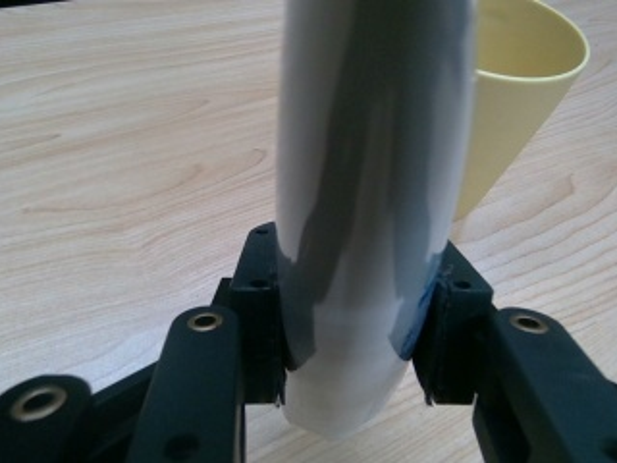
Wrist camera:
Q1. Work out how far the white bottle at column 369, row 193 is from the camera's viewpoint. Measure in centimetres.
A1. 5.8 centimetres

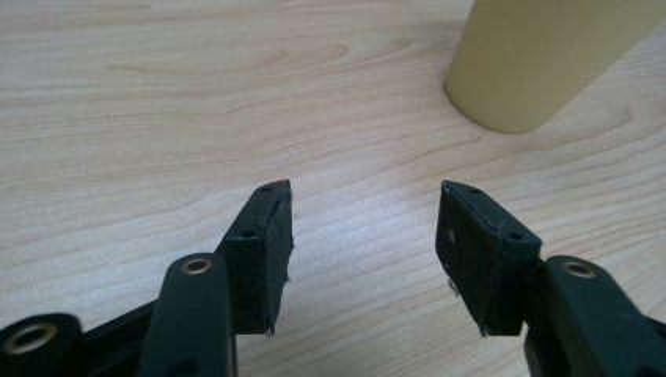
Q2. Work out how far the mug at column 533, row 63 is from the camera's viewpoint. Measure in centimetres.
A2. 16.4 centimetres

